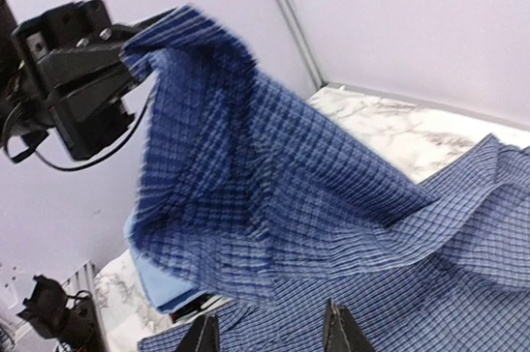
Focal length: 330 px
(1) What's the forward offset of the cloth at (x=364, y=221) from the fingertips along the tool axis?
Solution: about 13.8 cm
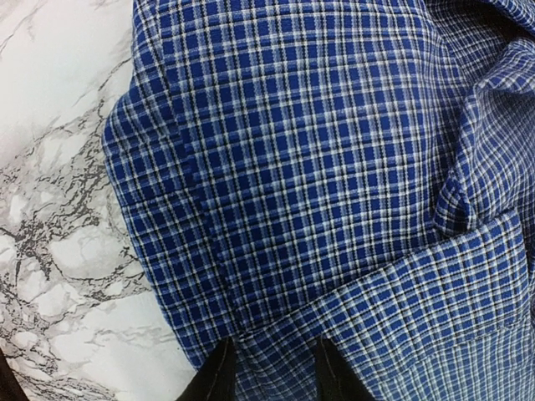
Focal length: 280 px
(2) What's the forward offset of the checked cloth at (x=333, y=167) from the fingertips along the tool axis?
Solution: about 2.8 cm
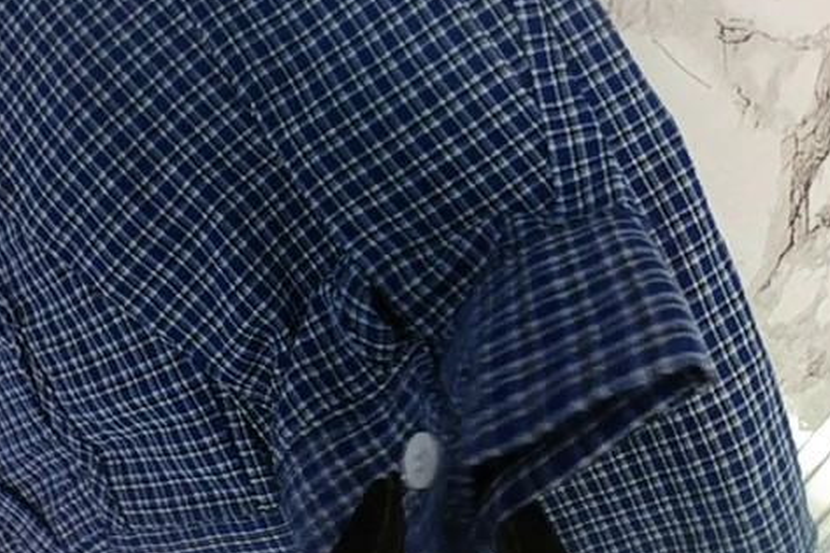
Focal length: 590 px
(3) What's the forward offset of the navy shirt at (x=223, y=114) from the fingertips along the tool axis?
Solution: about 7.5 cm
